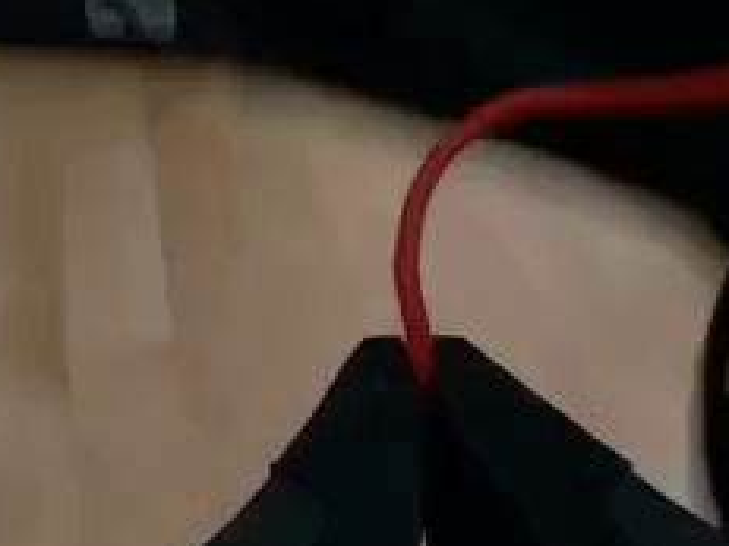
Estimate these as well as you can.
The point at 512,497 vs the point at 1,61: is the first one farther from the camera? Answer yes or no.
No
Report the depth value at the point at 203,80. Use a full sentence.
Relative to the camera, the point at 203,80 sits at a depth of 0.585 metres.
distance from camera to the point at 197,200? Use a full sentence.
The point at 197,200 lies at roughly 0.502 metres from the camera.
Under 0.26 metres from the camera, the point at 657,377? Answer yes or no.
No
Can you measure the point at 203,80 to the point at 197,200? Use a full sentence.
Measured in 3D, the distance from the point at 203,80 to the point at 197,200 is 0.112 metres.
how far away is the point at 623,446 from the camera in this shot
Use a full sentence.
From where the picture was taken, the point at 623,446 is about 0.438 metres away.
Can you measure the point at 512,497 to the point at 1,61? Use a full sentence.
The point at 512,497 and the point at 1,61 sit about 0.548 metres from each other.
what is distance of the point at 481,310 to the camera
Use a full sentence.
The camera is separated from the point at 481,310 by 0.483 metres.
